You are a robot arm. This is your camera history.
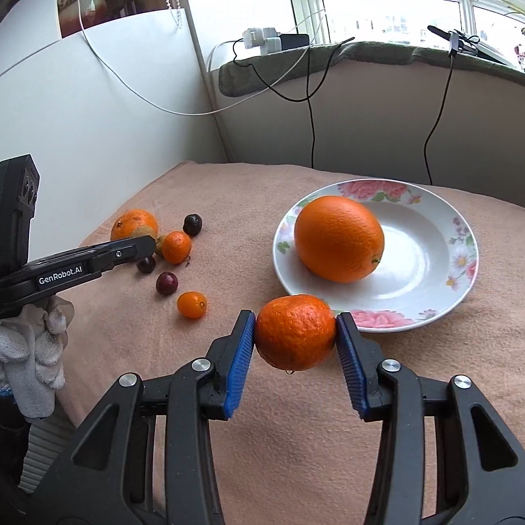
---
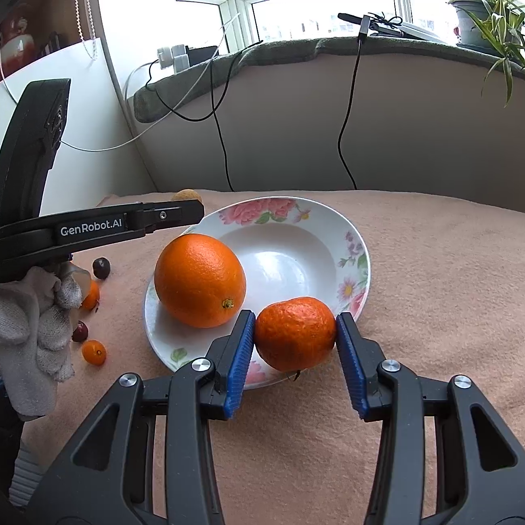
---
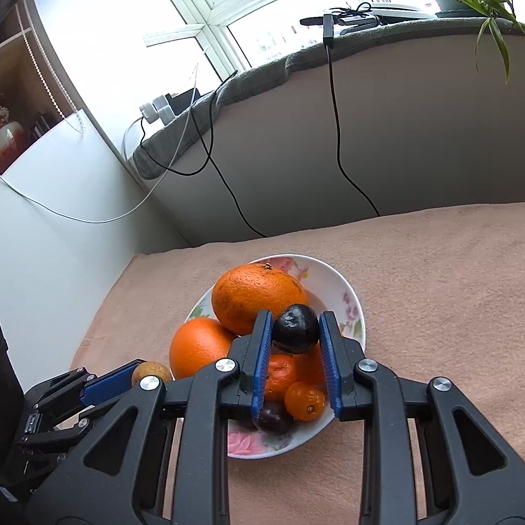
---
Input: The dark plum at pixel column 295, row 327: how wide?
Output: 0.025 m
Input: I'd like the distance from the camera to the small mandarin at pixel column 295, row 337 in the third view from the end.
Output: 0.099 m
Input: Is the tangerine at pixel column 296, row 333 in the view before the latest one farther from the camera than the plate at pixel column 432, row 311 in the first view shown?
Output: no
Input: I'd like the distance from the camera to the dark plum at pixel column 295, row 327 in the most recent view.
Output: 0.110 m
